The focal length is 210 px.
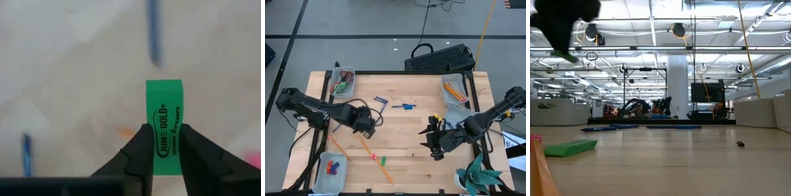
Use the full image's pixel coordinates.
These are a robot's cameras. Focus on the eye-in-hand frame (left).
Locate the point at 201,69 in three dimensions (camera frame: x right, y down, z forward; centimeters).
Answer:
(8.0, -3.2, 23.0)

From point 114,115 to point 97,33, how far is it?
3.70 inches

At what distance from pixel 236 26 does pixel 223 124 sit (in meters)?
0.111

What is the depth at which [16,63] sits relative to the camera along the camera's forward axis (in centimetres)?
25.0

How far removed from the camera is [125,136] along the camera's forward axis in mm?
250

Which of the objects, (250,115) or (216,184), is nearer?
(216,184)

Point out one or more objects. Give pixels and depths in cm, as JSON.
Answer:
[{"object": "flat green rectangular eraser", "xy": [164, 120], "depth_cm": 10.6}]

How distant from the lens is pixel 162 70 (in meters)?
0.235

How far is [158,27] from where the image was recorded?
8.98 inches

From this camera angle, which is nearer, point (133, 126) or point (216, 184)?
point (216, 184)

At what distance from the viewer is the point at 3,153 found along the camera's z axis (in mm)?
269

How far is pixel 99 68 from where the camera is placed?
0.241m

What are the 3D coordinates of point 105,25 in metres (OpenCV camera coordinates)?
(-0.027, -0.080, 0.234)

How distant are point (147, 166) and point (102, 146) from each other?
19.5cm

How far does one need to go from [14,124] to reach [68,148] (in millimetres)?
71

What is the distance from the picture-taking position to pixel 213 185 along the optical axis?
6.0 cm

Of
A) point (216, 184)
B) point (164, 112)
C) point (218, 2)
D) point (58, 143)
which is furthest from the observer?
point (58, 143)

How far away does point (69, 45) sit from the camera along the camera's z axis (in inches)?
9.48
